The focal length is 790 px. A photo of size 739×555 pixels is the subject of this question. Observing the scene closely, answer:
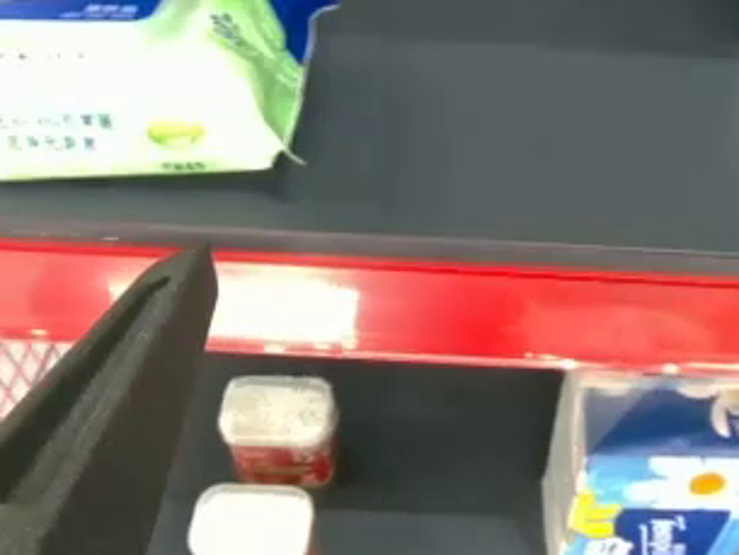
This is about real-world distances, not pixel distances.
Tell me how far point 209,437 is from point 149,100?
0.501 m

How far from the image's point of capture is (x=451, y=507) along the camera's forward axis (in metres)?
0.671

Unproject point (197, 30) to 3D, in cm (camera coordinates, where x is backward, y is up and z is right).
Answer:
(-29.3, 8.8, -6.0)

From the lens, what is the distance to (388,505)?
0.676 meters

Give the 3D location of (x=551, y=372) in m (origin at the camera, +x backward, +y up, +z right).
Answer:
(-0.757, -0.093, 0.178)

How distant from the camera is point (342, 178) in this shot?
0.324 meters

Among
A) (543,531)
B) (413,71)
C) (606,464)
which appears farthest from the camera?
(543,531)

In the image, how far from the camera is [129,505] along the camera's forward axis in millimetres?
96

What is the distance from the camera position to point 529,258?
0.293 m

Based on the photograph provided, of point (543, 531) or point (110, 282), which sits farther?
point (543, 531)

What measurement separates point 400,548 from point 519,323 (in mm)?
414

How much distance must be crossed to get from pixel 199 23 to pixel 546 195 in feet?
0.477

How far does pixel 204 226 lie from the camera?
1.005 ft

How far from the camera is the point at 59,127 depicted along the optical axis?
300 mm

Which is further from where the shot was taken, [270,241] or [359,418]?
[359,418]

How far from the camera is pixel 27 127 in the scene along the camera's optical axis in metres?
0.302

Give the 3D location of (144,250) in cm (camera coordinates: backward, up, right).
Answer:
(-30.4, 0.9, -8.2)

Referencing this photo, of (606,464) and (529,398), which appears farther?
(529,398)

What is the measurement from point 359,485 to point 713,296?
1.519 ft

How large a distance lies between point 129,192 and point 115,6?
0.224 feet

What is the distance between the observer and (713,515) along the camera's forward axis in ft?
1.696

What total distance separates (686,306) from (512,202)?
0.078 m

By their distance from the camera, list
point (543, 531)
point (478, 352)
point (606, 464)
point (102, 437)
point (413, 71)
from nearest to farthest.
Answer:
point (102, 437) < point (478, 352) < point (413, 71) < point (606, 464) < point (543, 531)
